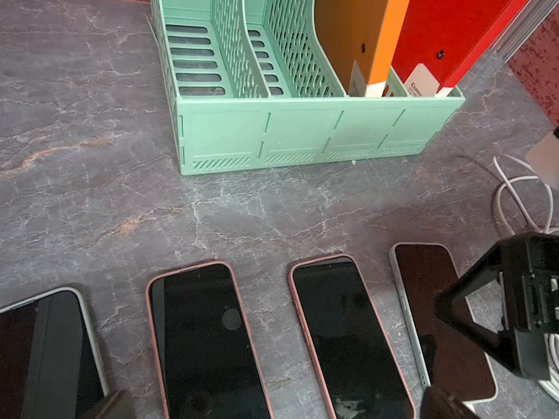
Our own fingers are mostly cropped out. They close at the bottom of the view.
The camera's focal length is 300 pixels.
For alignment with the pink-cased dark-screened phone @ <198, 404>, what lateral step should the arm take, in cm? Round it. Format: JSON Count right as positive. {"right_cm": -6}
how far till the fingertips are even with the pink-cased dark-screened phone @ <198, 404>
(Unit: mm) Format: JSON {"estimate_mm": 81}
